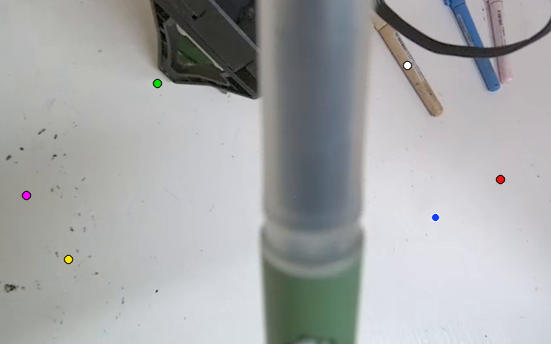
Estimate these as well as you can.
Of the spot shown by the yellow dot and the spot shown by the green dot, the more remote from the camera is the spot shown by the green dot.
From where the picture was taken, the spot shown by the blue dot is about 32.4 centimeters away.
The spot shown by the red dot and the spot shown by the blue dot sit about 8.4 centimeters from each other.
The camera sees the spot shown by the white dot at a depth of 34.1 centimeters.
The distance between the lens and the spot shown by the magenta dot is 22.8 centimeters.
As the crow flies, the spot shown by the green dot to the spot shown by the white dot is 19.4 centimeters.
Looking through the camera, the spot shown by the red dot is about 36.1 centimeters away.
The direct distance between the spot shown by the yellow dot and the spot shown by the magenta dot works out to 3.6 centimeters.
